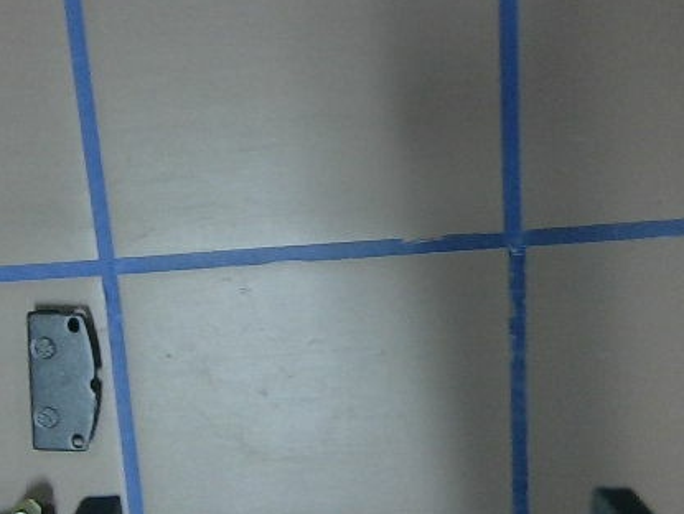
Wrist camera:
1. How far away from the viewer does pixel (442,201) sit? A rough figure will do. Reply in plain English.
The range from the camera to pixel (442,201) is 440 millimetres.
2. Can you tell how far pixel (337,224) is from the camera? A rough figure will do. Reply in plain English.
Relative to the camera, pixel (337,224) sits at a depth of 444 millimetres.
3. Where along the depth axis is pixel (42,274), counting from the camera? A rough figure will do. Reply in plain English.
Pixel (42,274) sits 452 millimetres from the camera.
